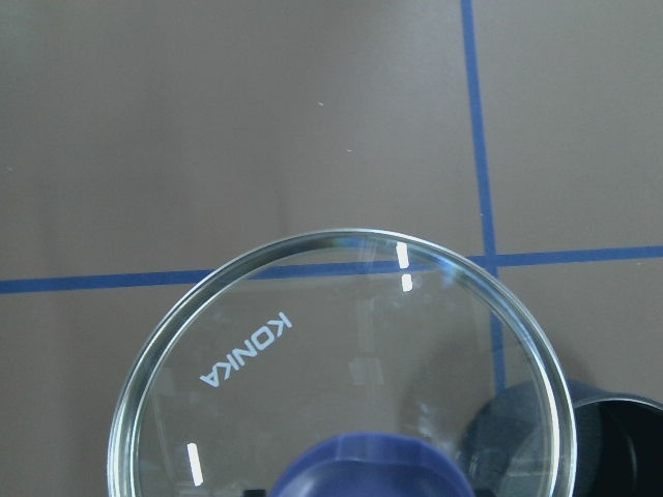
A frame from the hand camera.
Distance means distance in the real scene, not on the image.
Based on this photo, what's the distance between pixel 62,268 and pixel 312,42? 10.6 in
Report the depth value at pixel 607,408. 16.0 in
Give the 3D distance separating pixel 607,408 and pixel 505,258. 6.1 in
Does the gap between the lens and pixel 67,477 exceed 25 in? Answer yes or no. no
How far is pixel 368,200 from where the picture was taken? 15.7 in
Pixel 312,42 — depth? 15.7 in
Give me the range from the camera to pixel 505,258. 16.0 in
